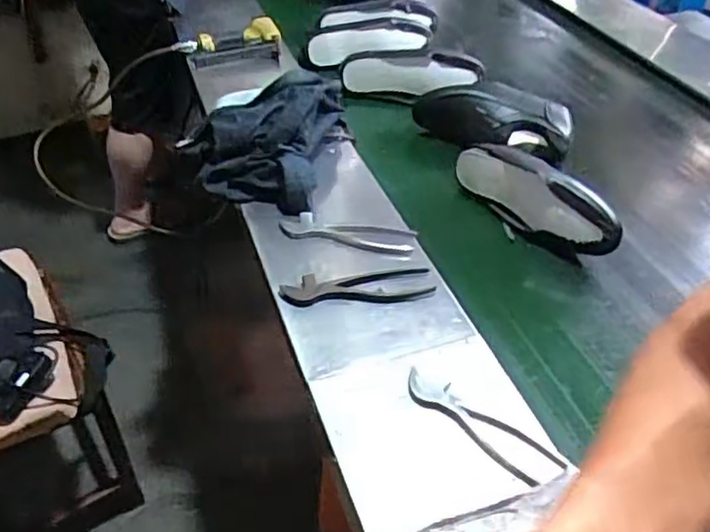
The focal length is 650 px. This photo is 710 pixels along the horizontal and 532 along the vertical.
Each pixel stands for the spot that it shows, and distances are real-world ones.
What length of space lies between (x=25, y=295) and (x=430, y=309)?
764mm

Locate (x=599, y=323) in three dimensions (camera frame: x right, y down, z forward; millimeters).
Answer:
(338, 79, 898)

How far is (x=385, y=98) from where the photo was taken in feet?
4.172

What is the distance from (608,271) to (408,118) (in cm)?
48.4

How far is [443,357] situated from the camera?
2.546ft

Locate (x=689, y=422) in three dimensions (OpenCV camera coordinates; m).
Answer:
(0.172, 0.080, 0.337)

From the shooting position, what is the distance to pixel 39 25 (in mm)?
2060

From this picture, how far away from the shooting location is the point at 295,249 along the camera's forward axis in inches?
35.88

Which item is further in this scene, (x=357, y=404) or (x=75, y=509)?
(x=75, y=509)

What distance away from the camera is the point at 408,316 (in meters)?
0.832

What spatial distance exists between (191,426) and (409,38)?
1002 millimetres

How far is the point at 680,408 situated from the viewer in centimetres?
34.1

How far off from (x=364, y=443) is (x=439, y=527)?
137mm

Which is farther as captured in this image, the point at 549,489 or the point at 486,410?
the point at 486,410

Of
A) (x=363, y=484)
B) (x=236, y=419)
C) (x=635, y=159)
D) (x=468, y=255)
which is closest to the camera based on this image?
(x=363, y=484)

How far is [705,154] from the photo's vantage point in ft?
4.559

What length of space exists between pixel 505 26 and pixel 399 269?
1.132m

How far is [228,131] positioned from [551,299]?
548 millimetres

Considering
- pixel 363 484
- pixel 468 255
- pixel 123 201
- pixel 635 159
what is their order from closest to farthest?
1. pixel 363 484
2. pixel 468 255
3. pixel 635 159
4. pixel 123 201

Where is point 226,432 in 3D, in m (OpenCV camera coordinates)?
(-0.294, 0.380, 1.508)

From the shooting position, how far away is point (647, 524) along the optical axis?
310mm

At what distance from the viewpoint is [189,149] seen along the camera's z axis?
1030mm

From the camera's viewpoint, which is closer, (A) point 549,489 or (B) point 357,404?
(A) point 549,489
